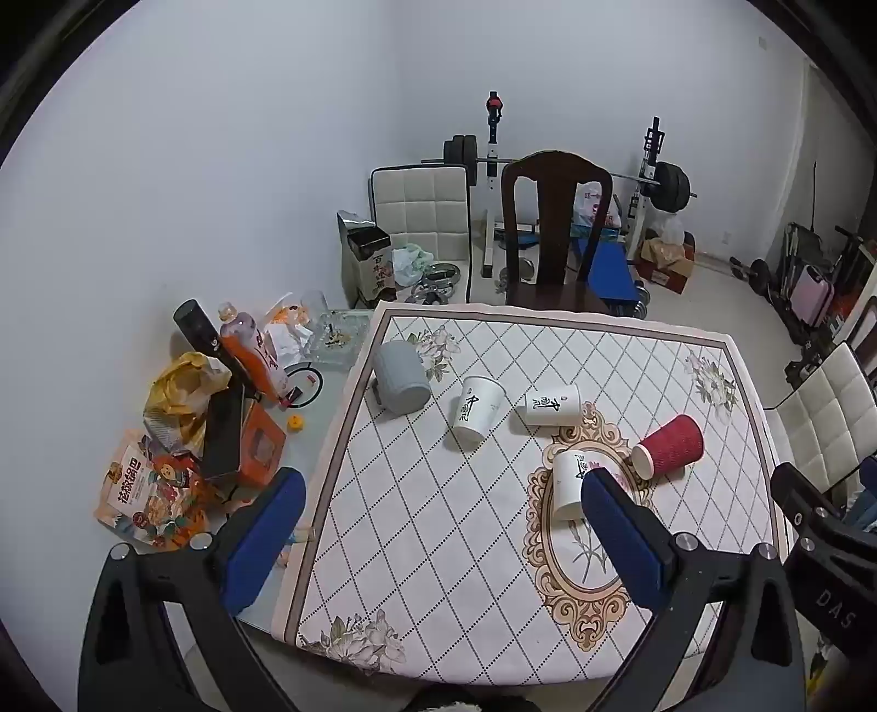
Which of the grey mug or the red cup could be slid right, as the camera sees it, without getting any closer to the other?
Answer:
the red cup
For a viewer looking at a mirror reflection of this photo, which item sits on the left-hand side, the red cup or the grey mug?
Answer:
the red cup
After rotating the image 360 degrees, is the orange bottle @ (254, 353) on the right or left of the white cups?
Answer:
left
After rotating this photo by 180 degrees, is the white cups to the left or right of the orange bottle @ (254, 353)?
Answer:
left
